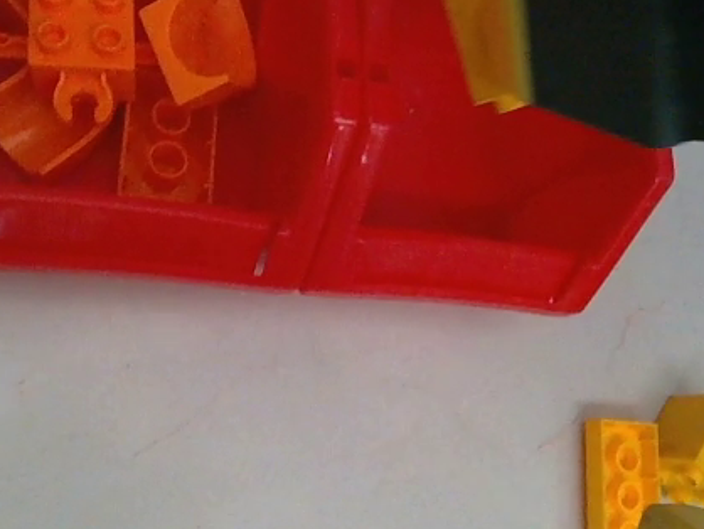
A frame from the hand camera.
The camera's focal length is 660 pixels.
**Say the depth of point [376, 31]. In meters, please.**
0.200 meters

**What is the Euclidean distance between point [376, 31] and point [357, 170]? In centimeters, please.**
4.2 centimeters

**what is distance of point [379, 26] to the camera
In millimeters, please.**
201 millimeters

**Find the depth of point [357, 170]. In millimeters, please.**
200 millimeters

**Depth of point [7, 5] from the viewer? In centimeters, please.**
21.4 centimeters

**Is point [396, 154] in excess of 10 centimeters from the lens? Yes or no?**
yes

